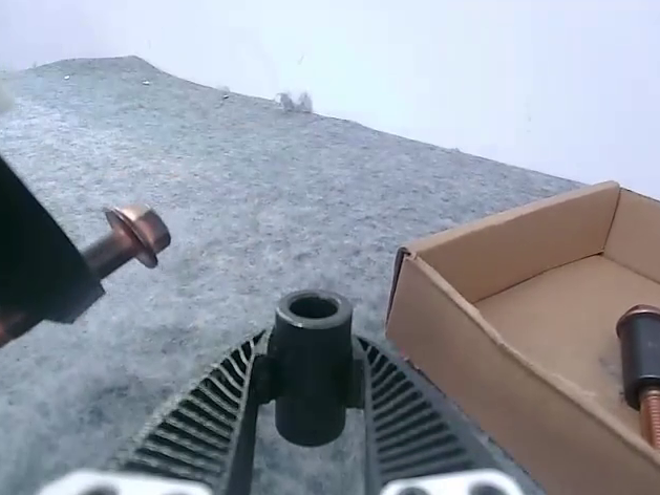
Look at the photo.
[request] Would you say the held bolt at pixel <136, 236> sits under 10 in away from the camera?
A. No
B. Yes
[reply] B
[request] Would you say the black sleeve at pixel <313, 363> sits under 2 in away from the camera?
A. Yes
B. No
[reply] B
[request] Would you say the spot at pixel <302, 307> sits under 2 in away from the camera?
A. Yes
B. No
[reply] B
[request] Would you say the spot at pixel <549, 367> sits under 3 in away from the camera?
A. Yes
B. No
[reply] B
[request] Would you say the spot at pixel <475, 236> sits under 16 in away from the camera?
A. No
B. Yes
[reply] B
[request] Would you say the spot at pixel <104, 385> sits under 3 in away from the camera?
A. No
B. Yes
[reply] A
